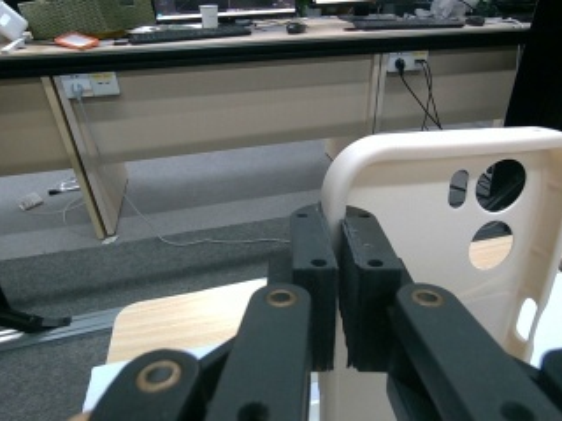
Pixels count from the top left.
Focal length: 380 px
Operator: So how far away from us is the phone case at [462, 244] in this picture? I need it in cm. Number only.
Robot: 16.3
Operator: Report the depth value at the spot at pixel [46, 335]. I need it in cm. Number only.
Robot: 116.4
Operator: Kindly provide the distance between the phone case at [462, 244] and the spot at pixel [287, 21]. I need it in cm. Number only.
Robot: 165.5
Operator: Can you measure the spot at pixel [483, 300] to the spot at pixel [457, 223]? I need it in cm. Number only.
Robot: 5.0
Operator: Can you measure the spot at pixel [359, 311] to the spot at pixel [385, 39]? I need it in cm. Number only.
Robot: 106.6
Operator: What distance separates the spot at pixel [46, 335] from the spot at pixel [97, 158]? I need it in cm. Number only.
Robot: 65.1
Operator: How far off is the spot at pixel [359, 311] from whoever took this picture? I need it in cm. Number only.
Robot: 7.7
